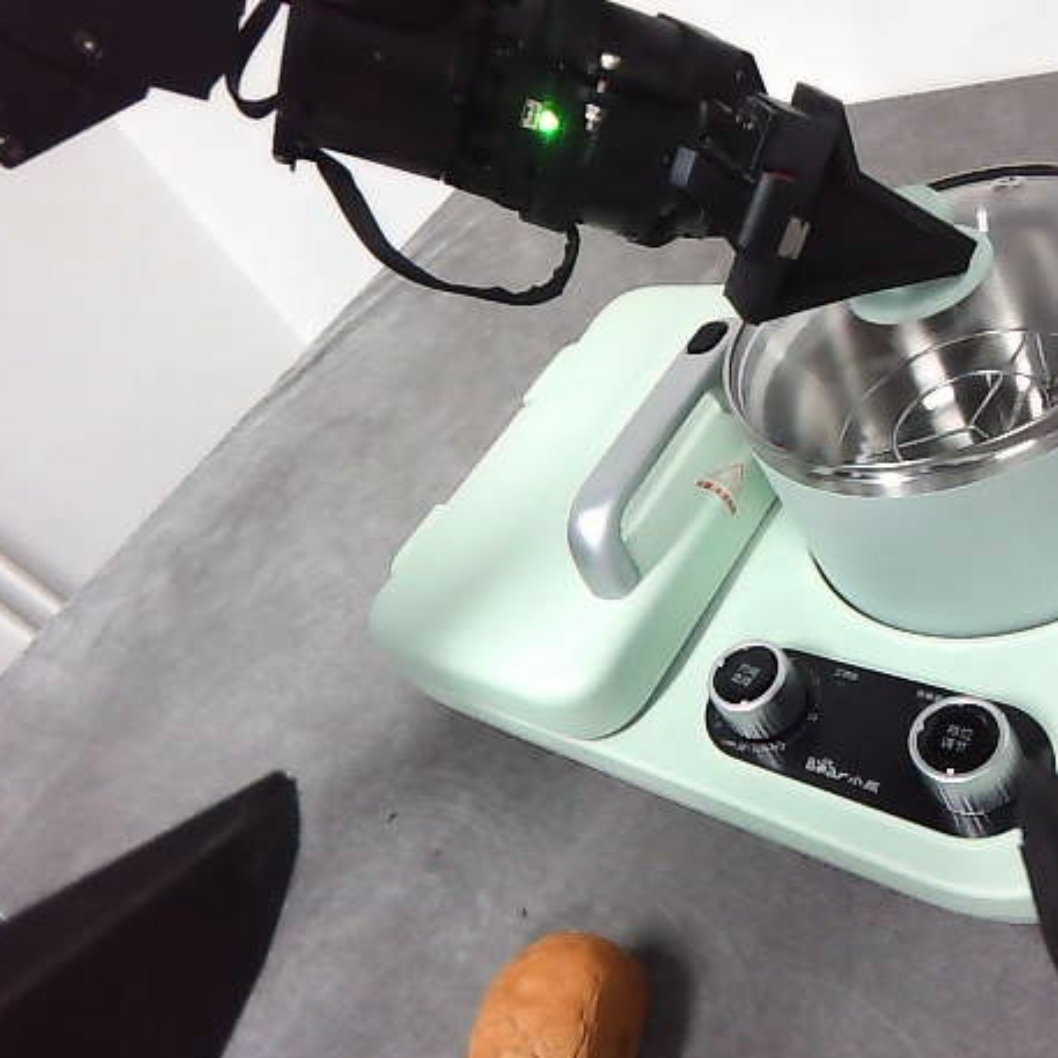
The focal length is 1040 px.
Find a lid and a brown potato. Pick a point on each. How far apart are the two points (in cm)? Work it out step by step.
Lid: at (873, 399), depth ~ 41.0 cm
Brown potato: at (554, 1040), depth ~ 36.6 cm
Gap in the image plane ~ 26.1 cm
Depth gap = 41.0 - 36.6 = 4.4 cm
Straight-line distance = sqrt(gap in the image plane**2 + depth gap**2) = sqrt(26.1**2 + 4.4**2) = 26.5 cm
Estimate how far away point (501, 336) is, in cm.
83.3
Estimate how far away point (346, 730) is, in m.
0.602
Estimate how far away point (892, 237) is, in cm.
33.7
